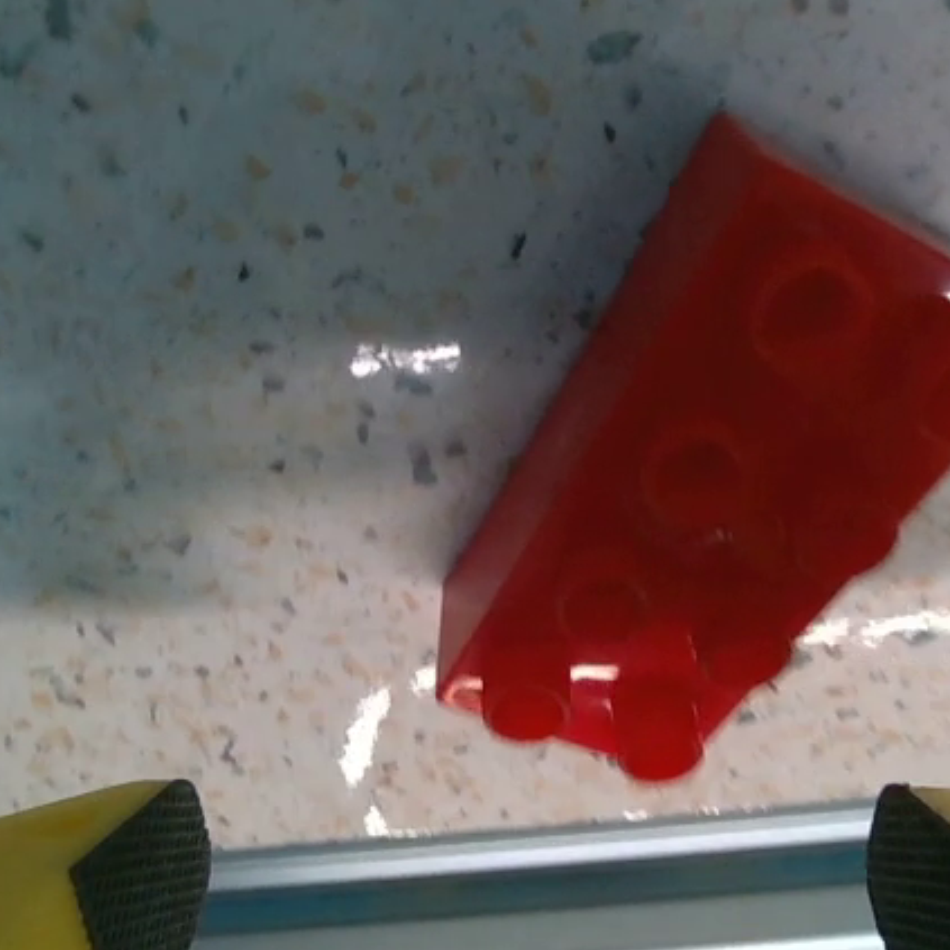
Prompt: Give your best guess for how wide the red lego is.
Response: The width of the red lego is 3.4 cm.

